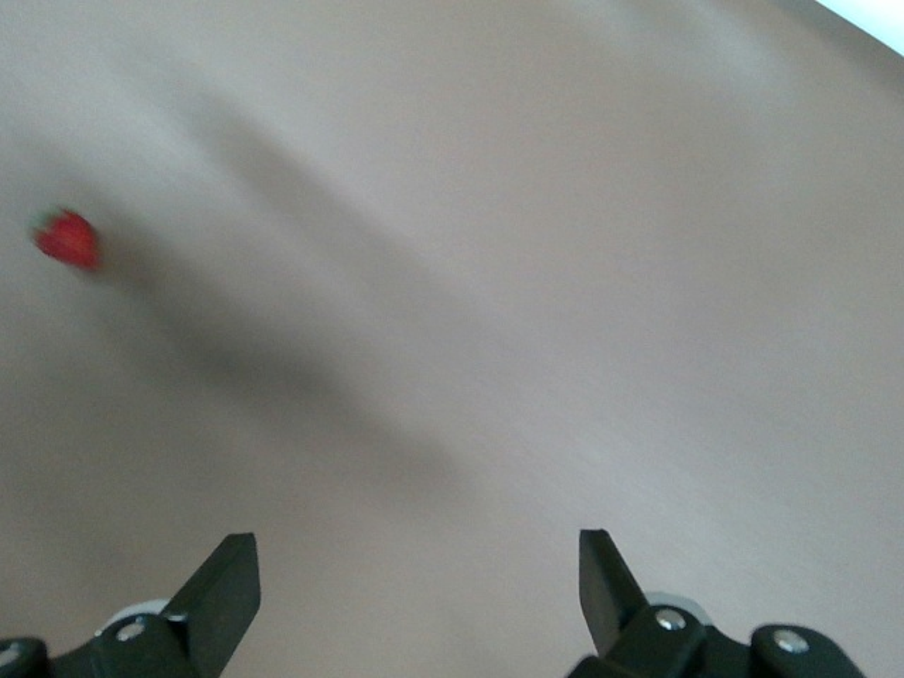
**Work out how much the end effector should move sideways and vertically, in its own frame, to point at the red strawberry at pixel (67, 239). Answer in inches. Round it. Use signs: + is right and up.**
(-8, 4)

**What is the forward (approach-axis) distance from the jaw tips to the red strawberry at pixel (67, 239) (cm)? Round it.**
17

